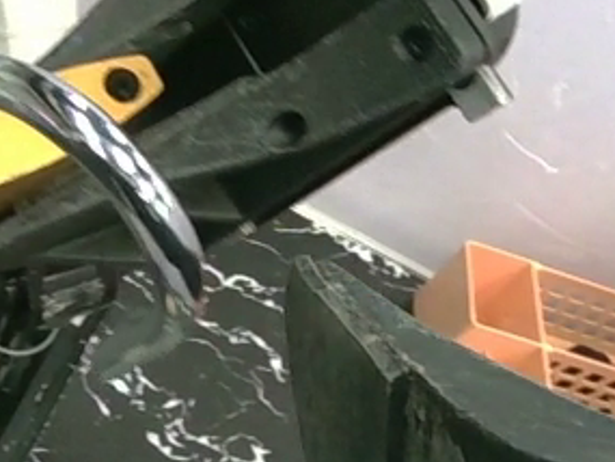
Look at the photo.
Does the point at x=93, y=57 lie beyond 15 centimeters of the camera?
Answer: yes
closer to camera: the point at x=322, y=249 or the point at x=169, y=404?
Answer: point at x=169, y=404
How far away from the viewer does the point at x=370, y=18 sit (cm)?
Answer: 20.5
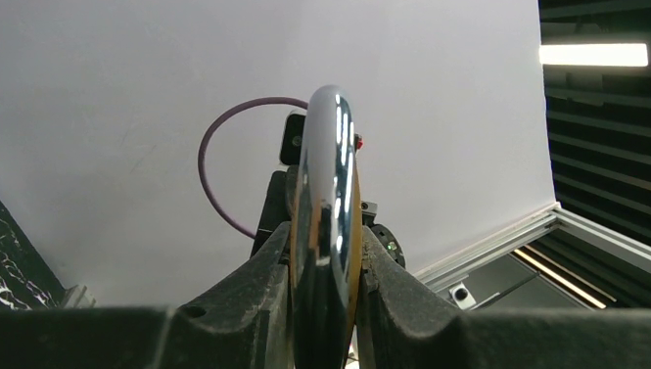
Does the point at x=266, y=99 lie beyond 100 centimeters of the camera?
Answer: no
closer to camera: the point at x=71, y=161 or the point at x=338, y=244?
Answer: point at x=338, y=244
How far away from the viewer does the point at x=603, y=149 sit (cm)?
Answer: 248.5
